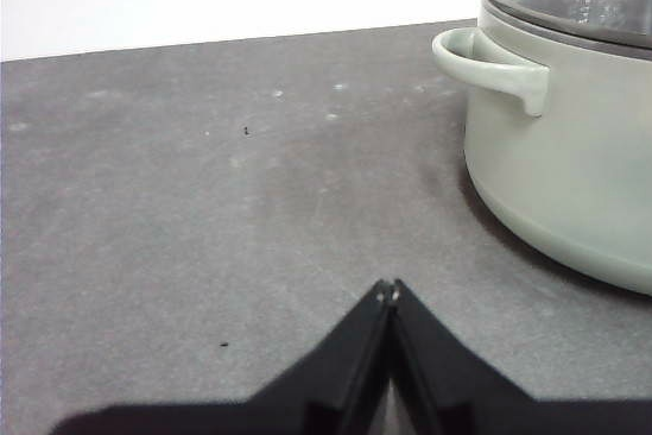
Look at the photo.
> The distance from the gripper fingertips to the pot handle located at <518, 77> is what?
14.9 cm
